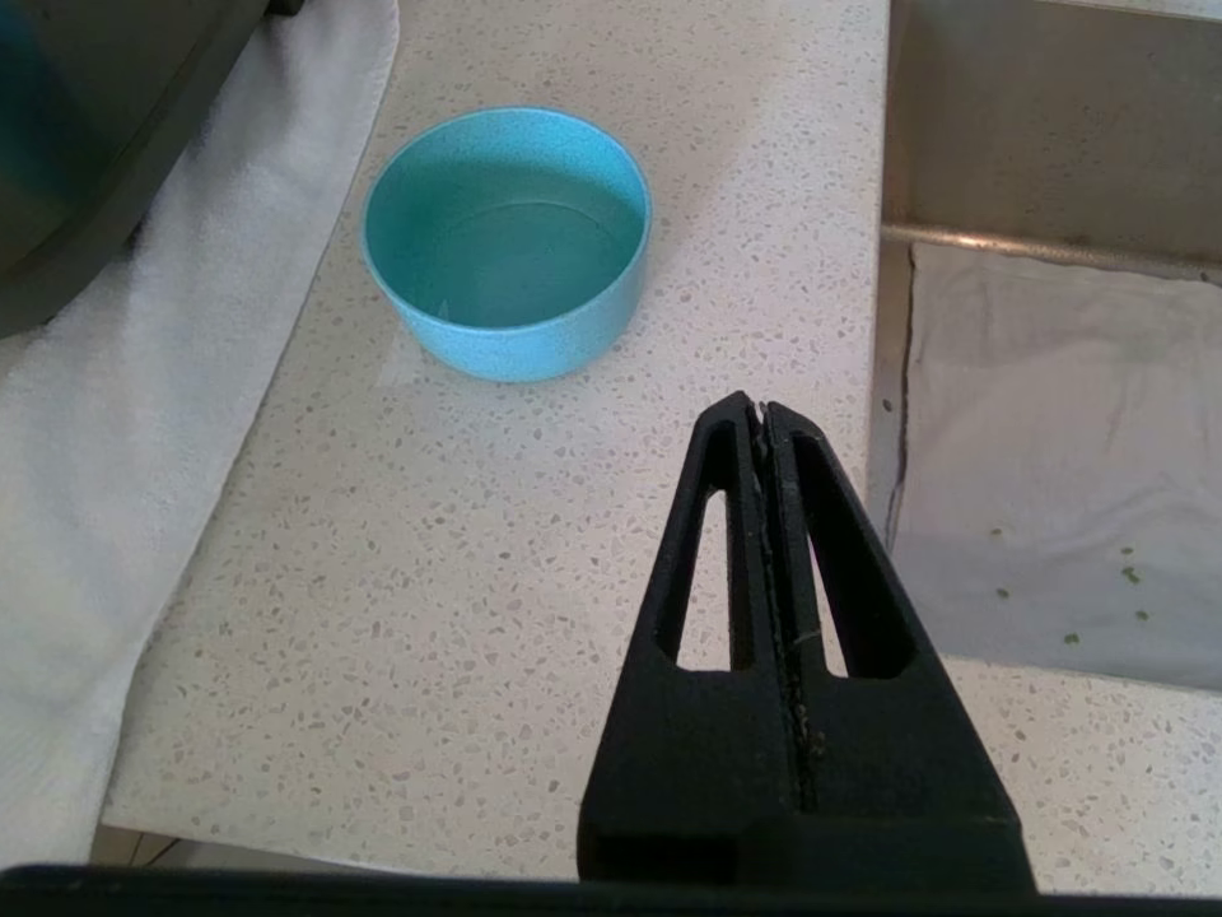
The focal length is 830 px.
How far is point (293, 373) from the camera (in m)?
0.341
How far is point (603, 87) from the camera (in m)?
0.415
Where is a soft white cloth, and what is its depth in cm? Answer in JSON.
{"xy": [51, 441], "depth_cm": 32.3}
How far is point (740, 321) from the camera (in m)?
0.354
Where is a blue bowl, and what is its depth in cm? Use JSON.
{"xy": [504, 220], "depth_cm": 35.3}
